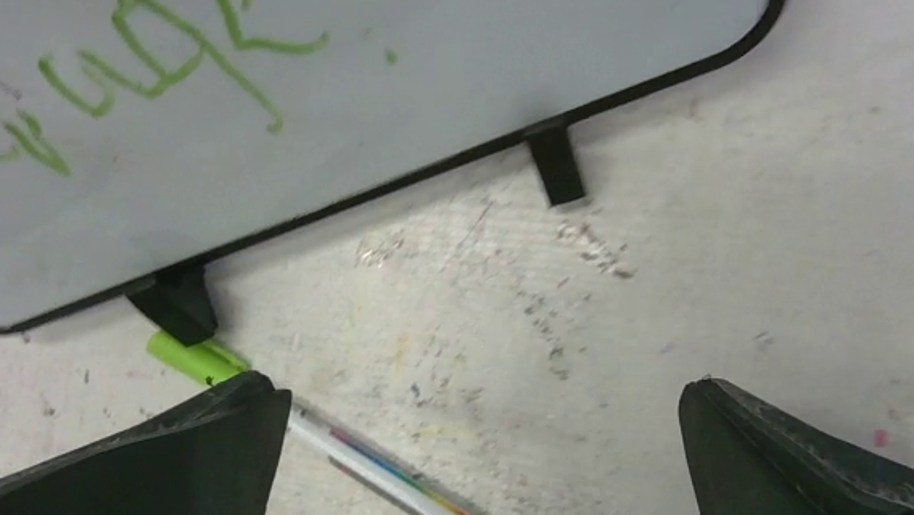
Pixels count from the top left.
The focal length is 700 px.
[request] Please report the left/right offset of the whiteboard at x=121, y=84 from the gripper. Answer in inches.
[reply] 3.5 inches to the left
[request] The whiteboard at x=121, y=84 is how far from the camera? Answer in inches.
[reply] 6.7 inches
[request] The distance from the gripper fingertips to the marker at x=201, y=361 is what? Answer in inches.
[reply] 6.0 inches
